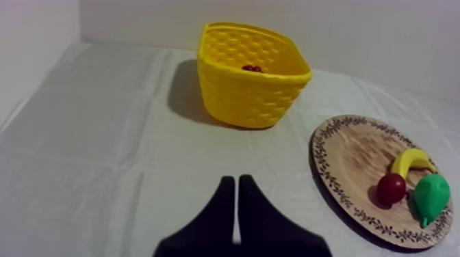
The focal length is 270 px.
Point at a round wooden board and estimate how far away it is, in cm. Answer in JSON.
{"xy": [358, 143], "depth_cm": 48.3}
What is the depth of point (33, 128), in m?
0.358
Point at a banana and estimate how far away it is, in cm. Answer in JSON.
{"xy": [413, 159], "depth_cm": 41.8}
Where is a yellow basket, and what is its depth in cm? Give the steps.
Location: (250, 97)
Opposite edges: (198, 65), (301, 88)
Size in the image = sqrt((301 - 198)^2 + (88 - 65)^2) = 106 px
Physical size ≈ 17.0 cm
Distance = focal length * physical size / size in the image = 270 * 17.0 / 106 = 43.3 cm
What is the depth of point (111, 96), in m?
0.463
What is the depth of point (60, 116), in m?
0.393
